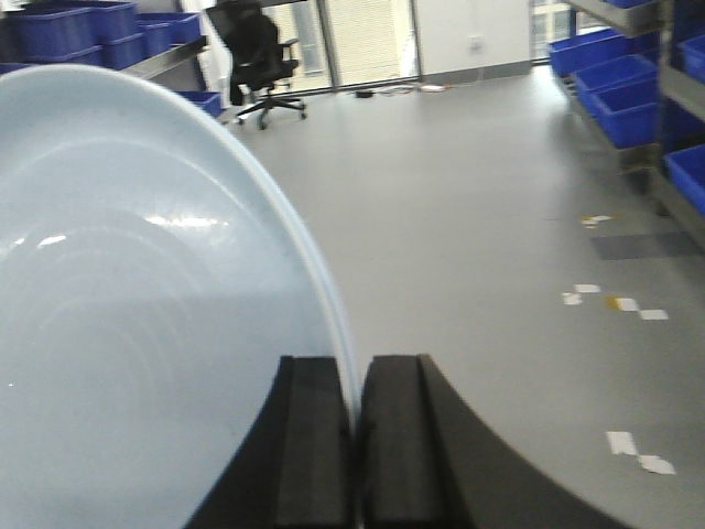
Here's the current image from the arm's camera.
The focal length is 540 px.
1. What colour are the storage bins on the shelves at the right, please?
The storage bins on the right are blue.
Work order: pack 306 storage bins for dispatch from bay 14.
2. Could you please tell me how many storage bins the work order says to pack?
306 storage bins
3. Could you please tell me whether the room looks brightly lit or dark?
The room looks brightly lit.
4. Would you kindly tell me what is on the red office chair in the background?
The office chair is black, not red.
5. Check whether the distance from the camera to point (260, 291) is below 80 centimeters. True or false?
True.
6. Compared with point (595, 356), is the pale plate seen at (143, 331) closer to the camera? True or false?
True.
